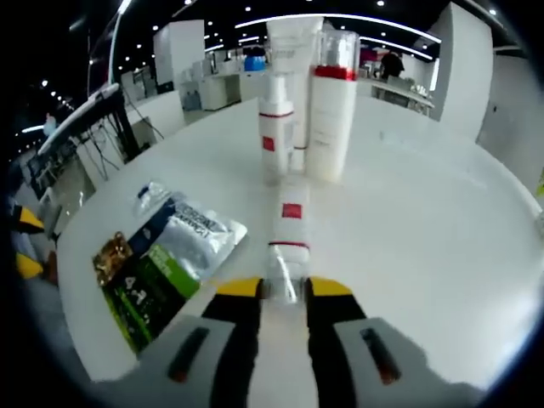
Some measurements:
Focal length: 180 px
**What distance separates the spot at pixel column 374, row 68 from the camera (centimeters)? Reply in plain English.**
In camera coordinates, the spot at pixel column 374, row 68 has a depth of 287.7 cm.

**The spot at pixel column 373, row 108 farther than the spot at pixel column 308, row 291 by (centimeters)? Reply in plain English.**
Seen from the camera, the spot at pixel column 373, row 108 lies further off than the spot at pixel column 308, row 291 by about 41.1 cm.

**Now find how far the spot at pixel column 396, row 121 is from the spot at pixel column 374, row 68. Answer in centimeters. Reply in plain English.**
The distance separating the spot at pixel column 374, row 68 and the spot at pixel column 396, row 121 is roughly 413.5 cm.

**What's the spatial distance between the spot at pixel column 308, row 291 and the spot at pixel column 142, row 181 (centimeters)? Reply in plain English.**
The segment joining the spot at pixel column 308, row 291 and the spot at pixel column 142, row 181 has a length of 28.5 cm.

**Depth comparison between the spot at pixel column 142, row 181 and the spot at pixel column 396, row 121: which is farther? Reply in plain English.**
As for the spot at pixel column 142, row 181 and the spot at pixel column 396, row 121, the farther away is the spot at pixel column 396, row 121.

